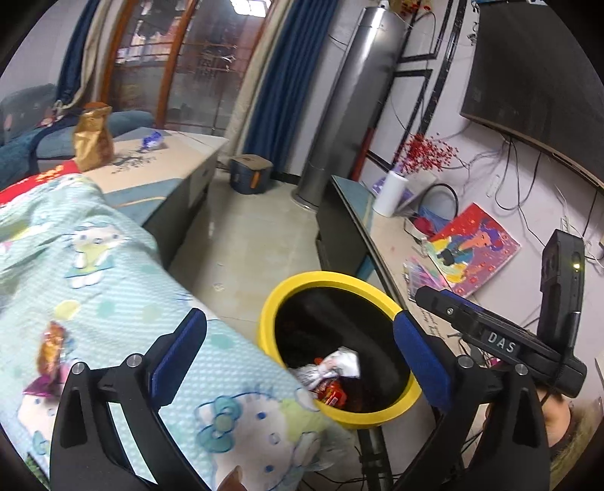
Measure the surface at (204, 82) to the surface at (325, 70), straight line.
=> 1.14 m
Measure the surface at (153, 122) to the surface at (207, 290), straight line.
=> 1.77 m
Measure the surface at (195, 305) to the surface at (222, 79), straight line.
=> 2.29 m
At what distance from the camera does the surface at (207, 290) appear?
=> 0.91 m
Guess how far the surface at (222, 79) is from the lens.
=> 1.68 m
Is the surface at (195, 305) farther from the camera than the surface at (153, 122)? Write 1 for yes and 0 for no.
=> 0
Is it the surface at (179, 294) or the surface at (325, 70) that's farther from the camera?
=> The surface at (325, 70)
